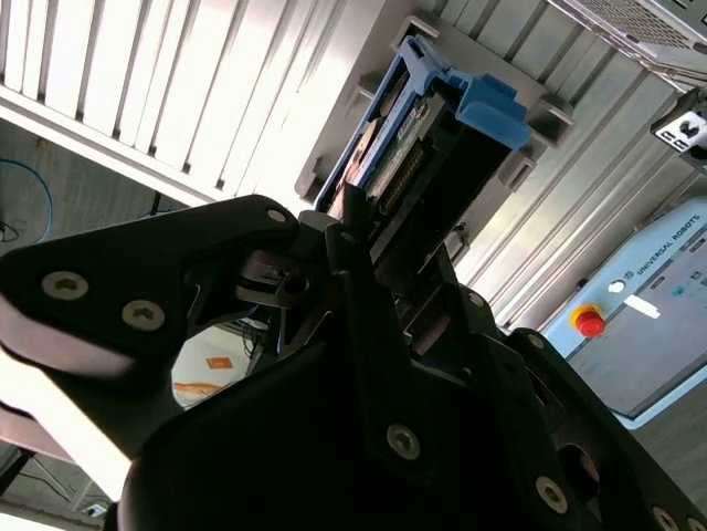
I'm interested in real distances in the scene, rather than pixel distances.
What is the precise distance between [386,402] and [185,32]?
1.456 feet

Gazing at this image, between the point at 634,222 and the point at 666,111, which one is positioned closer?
the point at 666,111

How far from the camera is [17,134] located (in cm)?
133.8

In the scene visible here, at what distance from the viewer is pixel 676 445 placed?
1.959 metres

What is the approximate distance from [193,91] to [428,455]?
455mm

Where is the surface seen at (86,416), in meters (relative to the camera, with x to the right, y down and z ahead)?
(-0.039, 0.023, 0.064)

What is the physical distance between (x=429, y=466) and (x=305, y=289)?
6.0 centimetres

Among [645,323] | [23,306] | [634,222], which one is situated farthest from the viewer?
[645,323]

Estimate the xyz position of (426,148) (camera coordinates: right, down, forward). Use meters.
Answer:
(0.021, -0.032, 0.124)

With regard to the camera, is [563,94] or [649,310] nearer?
[563,94]

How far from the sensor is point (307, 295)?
115 mm

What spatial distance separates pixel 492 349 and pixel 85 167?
1.587 metres

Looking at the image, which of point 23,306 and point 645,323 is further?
point 645,323

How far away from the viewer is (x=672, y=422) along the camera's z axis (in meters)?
1.881

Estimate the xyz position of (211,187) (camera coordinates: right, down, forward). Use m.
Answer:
(-0.158, -0.085, 0.492)

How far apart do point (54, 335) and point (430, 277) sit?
0.331 ft

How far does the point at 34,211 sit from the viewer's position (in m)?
1.484

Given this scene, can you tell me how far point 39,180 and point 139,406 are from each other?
1.702 meters

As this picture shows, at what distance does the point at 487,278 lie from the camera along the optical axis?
20.87 inches

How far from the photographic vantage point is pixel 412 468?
63mm

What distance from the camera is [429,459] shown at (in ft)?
0.217

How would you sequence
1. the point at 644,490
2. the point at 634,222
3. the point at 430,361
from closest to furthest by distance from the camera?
1. the point at 644,490
2. the point at 430,361
3. the point at 634,222

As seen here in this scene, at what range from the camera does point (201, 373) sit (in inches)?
63.82
